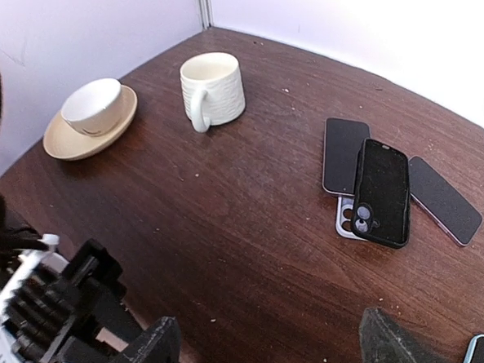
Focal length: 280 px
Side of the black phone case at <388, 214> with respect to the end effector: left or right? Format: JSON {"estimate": "right"}
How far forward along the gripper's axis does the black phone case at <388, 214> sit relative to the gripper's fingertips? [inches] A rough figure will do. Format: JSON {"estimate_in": 8}
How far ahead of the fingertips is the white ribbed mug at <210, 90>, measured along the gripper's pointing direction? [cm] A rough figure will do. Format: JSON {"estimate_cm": 34}
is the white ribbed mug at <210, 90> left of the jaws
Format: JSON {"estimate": true}
